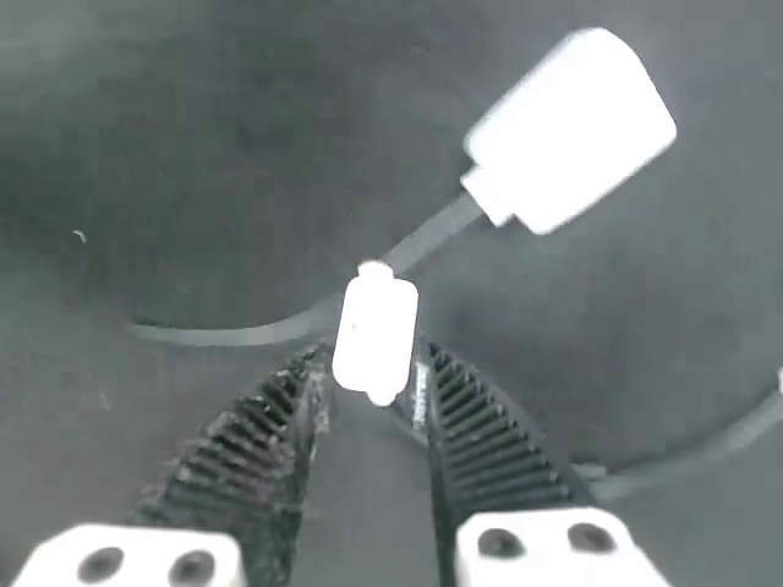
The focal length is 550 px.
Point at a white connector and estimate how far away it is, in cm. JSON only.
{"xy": [585, 119], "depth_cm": 15.5}
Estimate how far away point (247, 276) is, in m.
0.18
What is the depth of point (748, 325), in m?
0.20
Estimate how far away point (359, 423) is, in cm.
20.4
